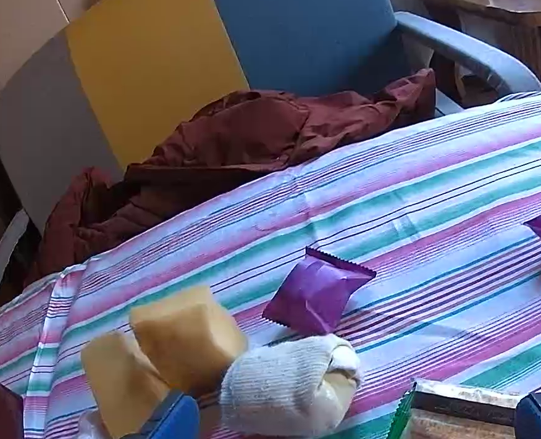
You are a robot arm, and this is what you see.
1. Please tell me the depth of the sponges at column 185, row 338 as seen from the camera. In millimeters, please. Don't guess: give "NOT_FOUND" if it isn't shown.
219
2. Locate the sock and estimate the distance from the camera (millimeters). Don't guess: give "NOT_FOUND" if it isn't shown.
column 290, row 394, 176 mm
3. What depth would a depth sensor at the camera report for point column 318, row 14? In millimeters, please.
775
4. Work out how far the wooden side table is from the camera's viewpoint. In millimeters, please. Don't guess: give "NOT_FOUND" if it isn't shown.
594
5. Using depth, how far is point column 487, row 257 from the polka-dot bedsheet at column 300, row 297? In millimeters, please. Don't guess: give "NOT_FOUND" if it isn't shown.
NOT_FOUND
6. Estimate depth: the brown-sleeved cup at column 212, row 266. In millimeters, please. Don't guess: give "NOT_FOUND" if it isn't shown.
NOT_FOUND
